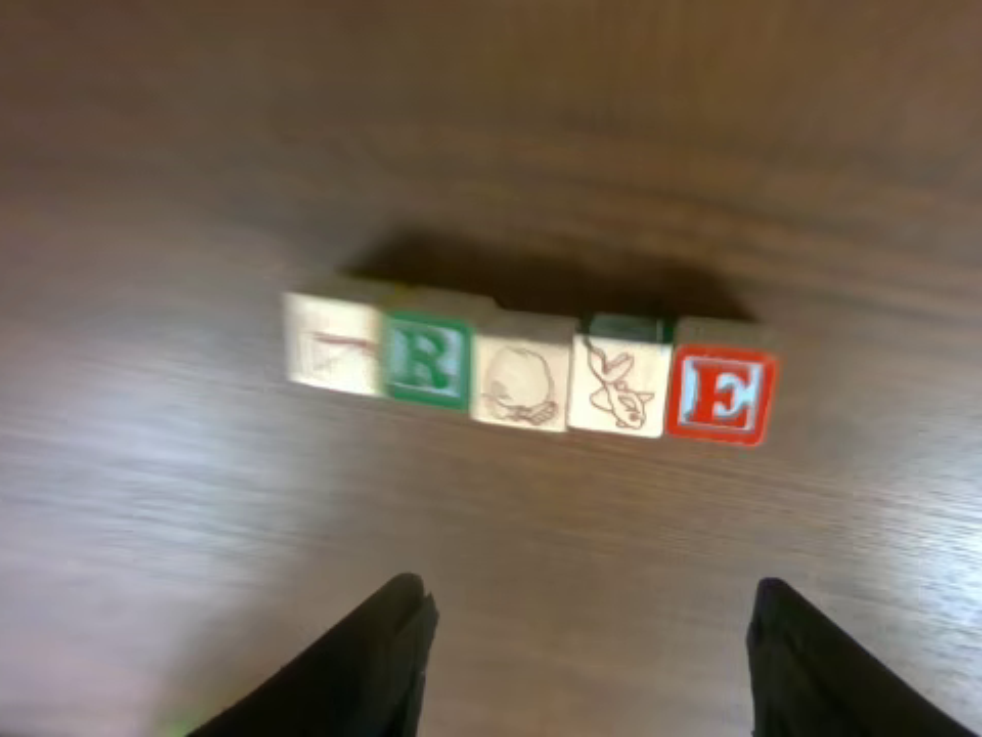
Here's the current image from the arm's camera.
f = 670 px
(1) How far off is the green block @ (424,340) from the hand's fingertips? Use inches.
Solution: 5.2
